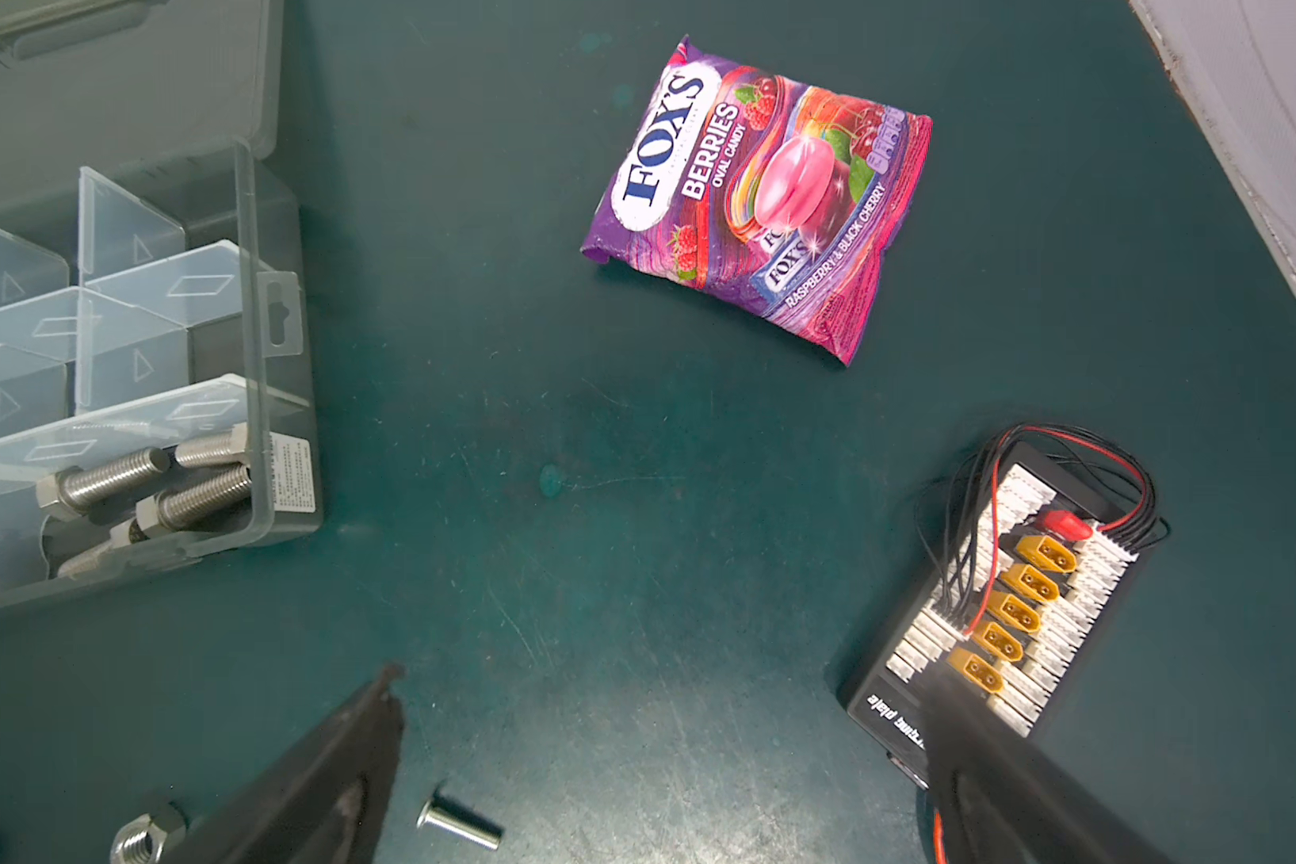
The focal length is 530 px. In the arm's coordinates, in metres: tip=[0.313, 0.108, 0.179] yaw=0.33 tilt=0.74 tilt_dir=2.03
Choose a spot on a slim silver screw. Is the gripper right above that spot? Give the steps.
Slim silver screw: pixel (431, 815)
Going straight down, the gripper lands at: (694, 616)
Offset right in the picture ≈ -0.120 m
Offset up in the picture ≈ -0.079 m
Picture right, in the arm's axes = (cos(yaw), sin(yaw)) = (cos(0.33), sin(0.33)) = (0.946, 0.324)
Picture up, in the arm's axes = (-sin(yaw), cos(yaw)) = (-0.324, 0.946)
Move = offset right × picture right + offset up × picture up = -0.120 × (0.946, 0.324) + (-0.079) × (-0.324, 0.946) = (-0.088, -0.114) m
Goal = tip + move = (0.313, 0.108) + (-0.088, -0.114) = (0.225, -0.006) m
Distance to move = √((-0.088)² + (-0.114)²) = 0.144 m
Lined up (within 0.02 m)? 0.144 ≥ 0.02, so no
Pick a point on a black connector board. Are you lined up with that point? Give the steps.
Black connector board: pixel (881, 696)
Going straight down, the gripper lands at: (694, 616)
Offset right in the picture ≈ 0.077 m
Offset up in the picture ≈ -0.028 m
Picture right, in the arm's axes = (cos(yaw), sin(yaw)) = (cos(0.33), sin(0.33)) = (0.946, 0.324)
Picture up, in the arm's axes = (-sin(yaw), cos(yaw)) = (-0.324, 0.946)
Move = offset right × picture right + offset up × picture up = 0.077 × (0.946, 0.324) + (-0.028) × (-0.324, 0.946) = (0.082, -0.002) m
Goal = tip + move = (0.313, 0.108) + (0.082, -0.002) = (0.395, 0.106) m
Distance to move = √(0.082² + (-0.002)²) = 0.082 m
Lined up (within 0.02 m)? 0.082 ≥ 0.02, so no
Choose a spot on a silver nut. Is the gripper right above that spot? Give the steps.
Silver nut: pixel (51, 502)
Going straight down, the gripper lands at: (694, 616)
Offset right in the picture ≈ -0.314 m
Offset up in the picture ≈ 0.052 m
Picture right, in the arm's axes = (cos(yaw), sin(yaw)) = (cos(0.33), sin(0.33)) = (0.946, 0.324)
Picture up, in the arm's axes = (-sin(yaw), cos(yaw)) = (-0.324, 0.946)
Move = offset right × picture right + offset up × picture up = -0.314 × (0.946, 0.324) + 0.052 × (-0.324, 0.946) = (-0.314, -0.053) m
Goal = tip + move = (0.313, 0.108) + (-0.314, -0.053) = (-0.001, 0.055) m
Distance to move = √((-0.314)² + (-0.053)²) = 0.318 m
Lined up (within 0.02 m)? 0.318 ≥ 0.02, so no
